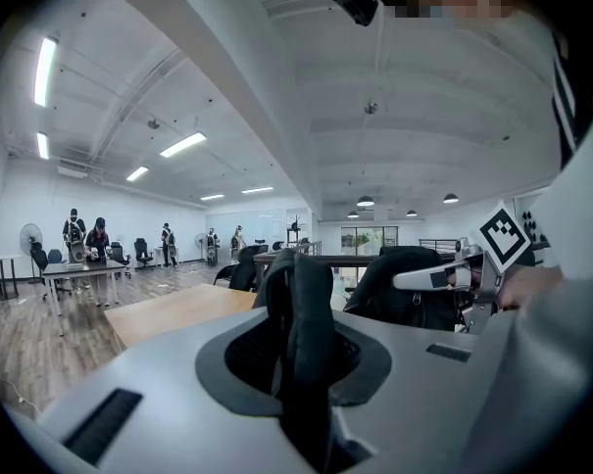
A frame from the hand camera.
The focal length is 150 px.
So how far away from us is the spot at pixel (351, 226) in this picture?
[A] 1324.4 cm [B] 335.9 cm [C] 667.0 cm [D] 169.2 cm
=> C
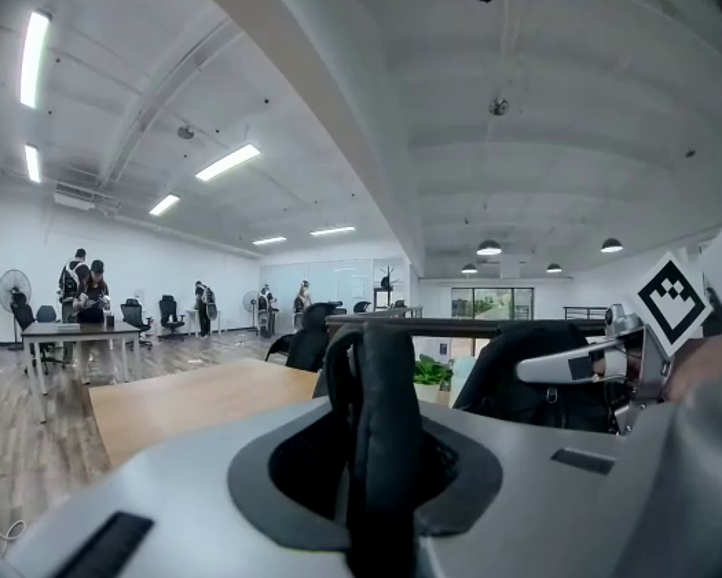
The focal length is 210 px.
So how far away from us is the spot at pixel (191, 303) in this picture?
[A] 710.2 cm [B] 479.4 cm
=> B
